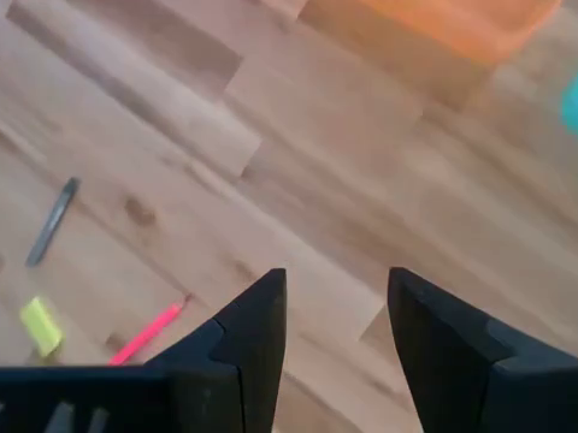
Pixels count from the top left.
closer one (the point at <359, 118>, the point at <54, 191>): the point at <359, 118>
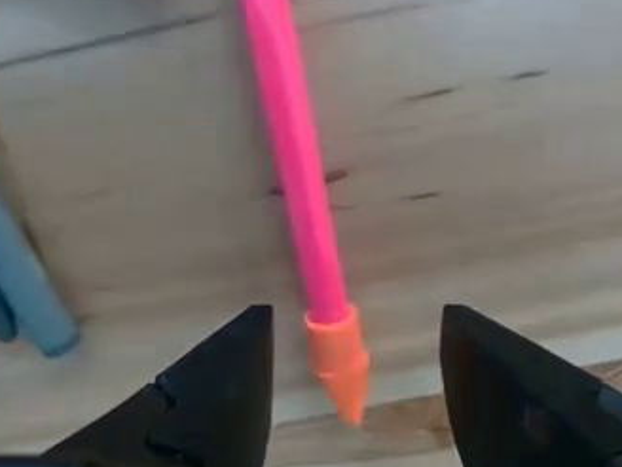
closer one (the point at <497, 340>, the point at <154, 274>): the point at <497, 340>
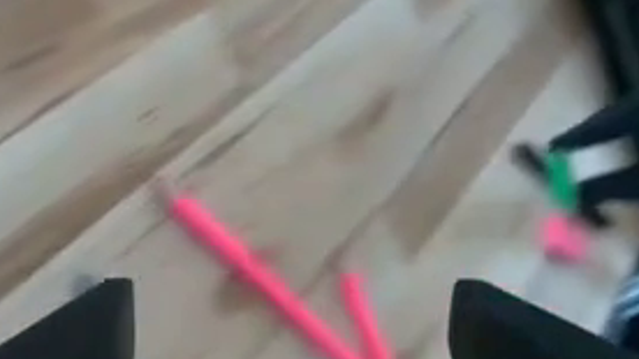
closer one (the point at <336, 105>, the point at <600, 8>): the point at <336, 105>
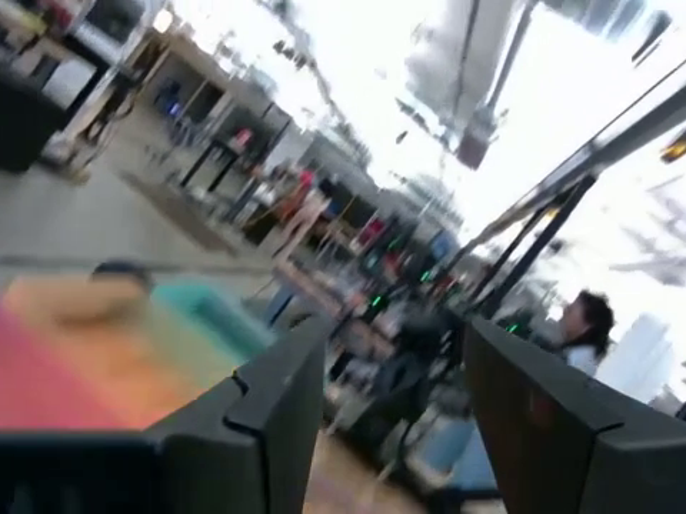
closer one (the point at <558, 89>, the point at <335, 160>): the point at <558, 89>
